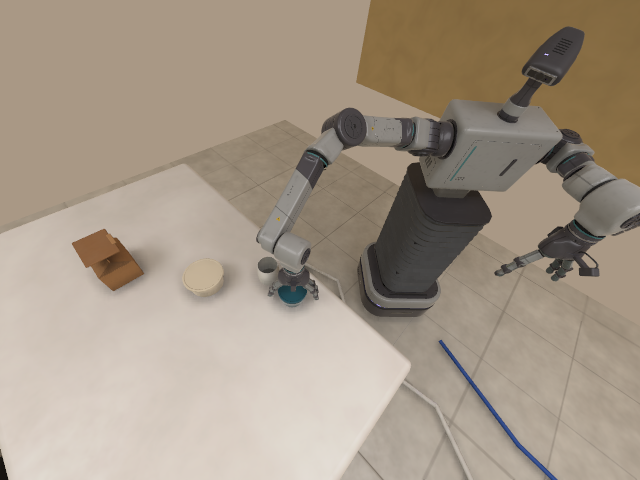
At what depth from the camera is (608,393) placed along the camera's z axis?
153.4 centimetres

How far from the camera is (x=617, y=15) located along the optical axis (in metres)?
2.321

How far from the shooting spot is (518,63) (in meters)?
2.927

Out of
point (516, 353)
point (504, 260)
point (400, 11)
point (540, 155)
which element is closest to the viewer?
point (540, 155)

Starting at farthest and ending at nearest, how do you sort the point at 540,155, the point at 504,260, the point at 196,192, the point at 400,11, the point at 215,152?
the point at 400,11, the point at 215,152, the point at 504,260, the point at 196,192, the point at 540,155

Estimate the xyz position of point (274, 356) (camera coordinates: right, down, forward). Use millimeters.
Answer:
(-133, 340, 734)

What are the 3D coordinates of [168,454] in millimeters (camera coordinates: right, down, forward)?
(-350, 496, 582)

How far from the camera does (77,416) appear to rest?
2.003ft

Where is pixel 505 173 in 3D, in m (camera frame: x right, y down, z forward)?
(0.700, -0.251, 0.950)

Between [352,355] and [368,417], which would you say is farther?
[352,355]

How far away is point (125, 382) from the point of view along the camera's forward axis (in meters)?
0.662

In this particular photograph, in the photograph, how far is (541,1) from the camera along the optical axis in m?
2.578

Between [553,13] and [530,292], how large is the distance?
2880 mm

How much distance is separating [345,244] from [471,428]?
1.365 m

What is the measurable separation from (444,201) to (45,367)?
4.774ft

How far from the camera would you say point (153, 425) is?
0.612 meters

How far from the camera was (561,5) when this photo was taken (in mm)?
2506

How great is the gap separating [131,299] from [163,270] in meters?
0.125

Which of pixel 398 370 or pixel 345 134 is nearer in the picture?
pixel 345 134

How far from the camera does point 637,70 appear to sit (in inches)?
94.54

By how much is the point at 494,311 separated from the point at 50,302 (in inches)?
92.85

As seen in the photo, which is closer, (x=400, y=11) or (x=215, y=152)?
(x=215, y=152)

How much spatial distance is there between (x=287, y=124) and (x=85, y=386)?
3237 millimetres
